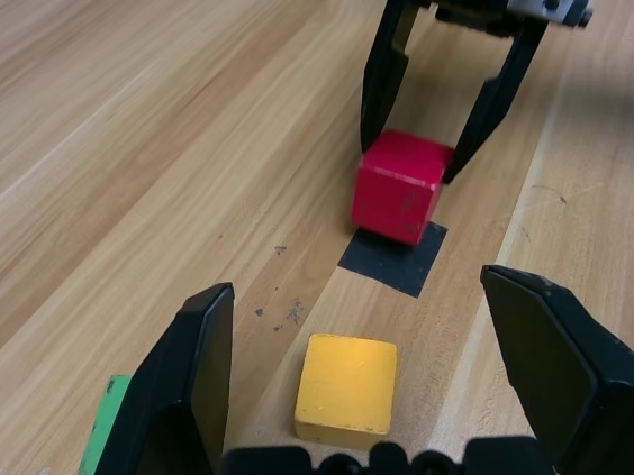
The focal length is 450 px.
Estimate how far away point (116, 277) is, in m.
0.258
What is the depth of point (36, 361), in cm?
23.2
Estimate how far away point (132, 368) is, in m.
0.228
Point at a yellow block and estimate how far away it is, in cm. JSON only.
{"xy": [346, 387], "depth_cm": 18.1}
